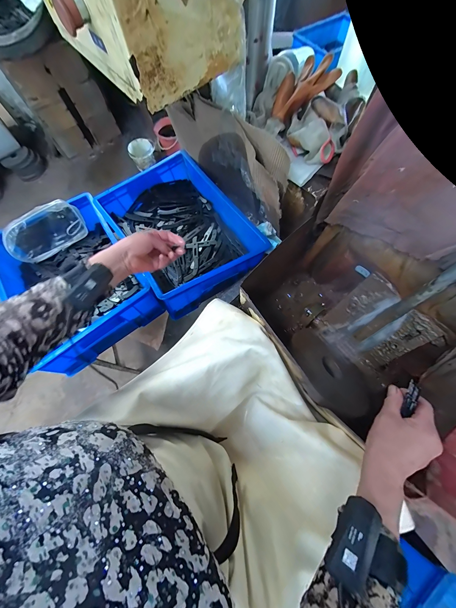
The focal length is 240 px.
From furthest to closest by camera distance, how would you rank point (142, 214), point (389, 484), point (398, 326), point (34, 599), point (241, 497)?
point (142, 214)
point (398, 326)
point (241, 497)
point (389, 484)
point (34, 599)

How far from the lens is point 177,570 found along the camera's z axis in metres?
0.171

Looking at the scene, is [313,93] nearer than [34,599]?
No

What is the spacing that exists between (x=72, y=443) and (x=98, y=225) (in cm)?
72.4

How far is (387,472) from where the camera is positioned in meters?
0.286

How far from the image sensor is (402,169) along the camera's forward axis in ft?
1.106

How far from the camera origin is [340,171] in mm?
441

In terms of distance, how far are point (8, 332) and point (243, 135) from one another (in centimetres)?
50.3

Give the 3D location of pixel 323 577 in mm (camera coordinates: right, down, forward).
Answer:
(101, 290, 252)

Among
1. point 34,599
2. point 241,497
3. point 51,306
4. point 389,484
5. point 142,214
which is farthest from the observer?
point 142,214

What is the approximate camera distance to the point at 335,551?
233 millimetres

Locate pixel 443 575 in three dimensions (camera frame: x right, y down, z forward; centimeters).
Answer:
(33.1, 41.8, 36.5)

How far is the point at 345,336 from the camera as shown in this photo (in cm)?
52.9

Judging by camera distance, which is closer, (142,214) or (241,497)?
(241,497)

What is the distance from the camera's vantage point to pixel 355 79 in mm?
472

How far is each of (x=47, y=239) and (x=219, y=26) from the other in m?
0.613

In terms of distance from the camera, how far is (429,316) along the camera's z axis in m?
0.409

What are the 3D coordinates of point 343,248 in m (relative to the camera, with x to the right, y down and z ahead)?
(0.224, -0.107, 0.462)

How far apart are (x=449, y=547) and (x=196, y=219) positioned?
5.287ft

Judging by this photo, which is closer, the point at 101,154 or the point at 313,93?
the point at 313,93

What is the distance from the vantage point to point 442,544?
3.167 ft

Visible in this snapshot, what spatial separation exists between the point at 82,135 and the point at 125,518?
2250 mm

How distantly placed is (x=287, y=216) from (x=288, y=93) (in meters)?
0.236
